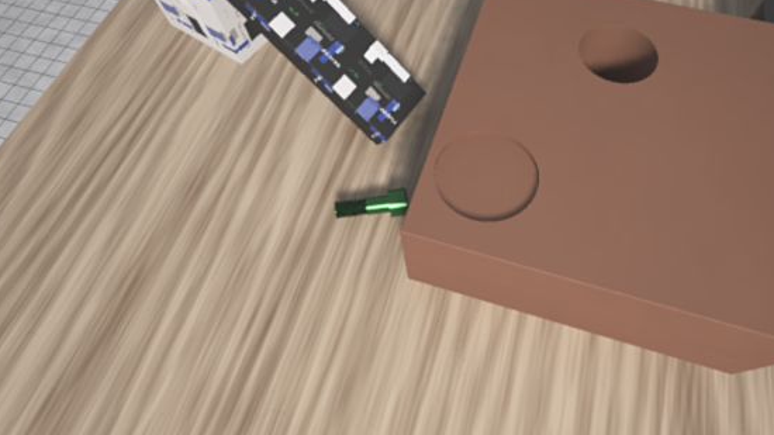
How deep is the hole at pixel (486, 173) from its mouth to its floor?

0.4 centimeters

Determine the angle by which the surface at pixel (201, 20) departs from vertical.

0°

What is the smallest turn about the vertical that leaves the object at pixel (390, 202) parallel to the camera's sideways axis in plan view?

5°

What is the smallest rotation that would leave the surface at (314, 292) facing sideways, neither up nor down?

90°

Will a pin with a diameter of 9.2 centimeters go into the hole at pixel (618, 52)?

nope

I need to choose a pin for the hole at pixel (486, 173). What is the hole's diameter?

5.4 centimeters

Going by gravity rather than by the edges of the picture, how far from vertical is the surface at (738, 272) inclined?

90°

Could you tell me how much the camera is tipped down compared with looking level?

65°

